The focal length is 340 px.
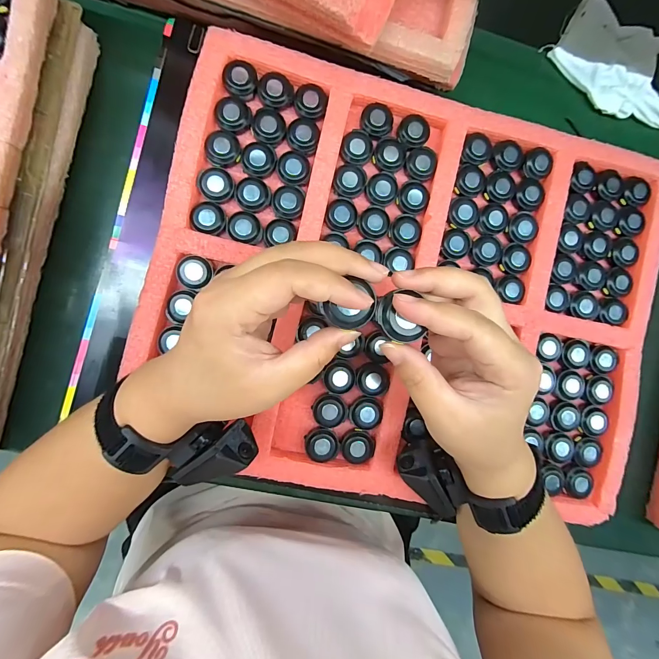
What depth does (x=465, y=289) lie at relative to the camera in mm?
178

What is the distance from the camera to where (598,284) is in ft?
1.06

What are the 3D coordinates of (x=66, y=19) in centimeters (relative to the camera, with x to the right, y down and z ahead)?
(-21.1, -24.9, 26.5)

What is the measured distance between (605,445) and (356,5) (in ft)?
1.42

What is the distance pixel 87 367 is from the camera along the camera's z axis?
0.31 m

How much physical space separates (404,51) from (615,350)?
33.8 cm

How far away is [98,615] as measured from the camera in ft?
0.73

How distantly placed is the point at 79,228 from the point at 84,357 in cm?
12.2

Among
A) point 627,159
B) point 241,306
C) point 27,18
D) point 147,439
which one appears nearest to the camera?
point 241,306

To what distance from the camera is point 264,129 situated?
28.6cm

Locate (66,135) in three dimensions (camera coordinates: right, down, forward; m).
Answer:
(-0.221, -0.164, 0.284)

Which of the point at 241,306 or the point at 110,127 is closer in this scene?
the point at 241,306

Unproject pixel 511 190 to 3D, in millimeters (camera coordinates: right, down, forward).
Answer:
(173, -132, 309)

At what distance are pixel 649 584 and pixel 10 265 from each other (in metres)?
1.94

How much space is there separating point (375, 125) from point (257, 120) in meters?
0.10

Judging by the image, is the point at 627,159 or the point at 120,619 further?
the point at 627,159

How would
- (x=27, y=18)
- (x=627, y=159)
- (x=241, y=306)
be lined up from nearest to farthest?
(x=241, y=306) → (x=27, y=18) → (x=627, y=159)

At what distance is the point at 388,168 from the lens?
0.994ft

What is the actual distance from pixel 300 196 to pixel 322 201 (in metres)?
0.02

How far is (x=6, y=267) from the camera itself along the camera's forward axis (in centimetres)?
27.1

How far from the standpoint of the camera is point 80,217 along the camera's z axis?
0.32 m

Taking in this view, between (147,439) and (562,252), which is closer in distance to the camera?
(147,439)

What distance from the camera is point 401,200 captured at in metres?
0.30
